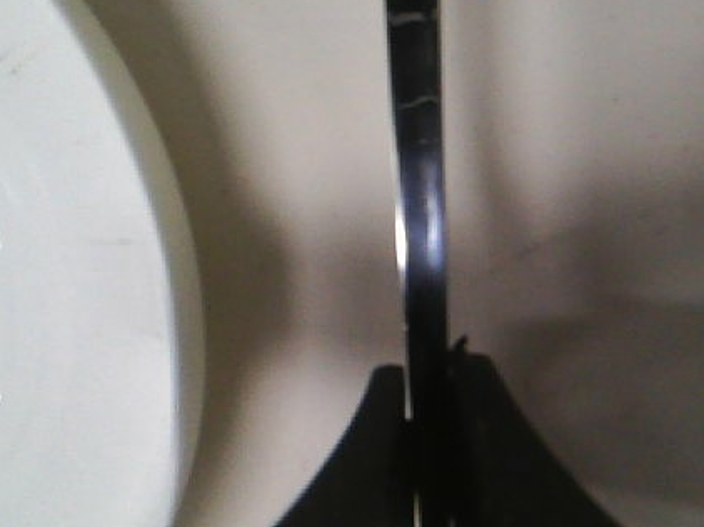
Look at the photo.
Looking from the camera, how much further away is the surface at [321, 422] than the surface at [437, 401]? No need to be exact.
~4 centimeters.
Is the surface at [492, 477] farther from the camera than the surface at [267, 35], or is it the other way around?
The surface at [267, 35].
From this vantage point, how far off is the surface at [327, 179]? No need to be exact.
~13 centimeters.
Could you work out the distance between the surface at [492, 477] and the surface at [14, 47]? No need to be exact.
~12 centimeters.
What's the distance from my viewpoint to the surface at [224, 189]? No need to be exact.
~14 centimeters.
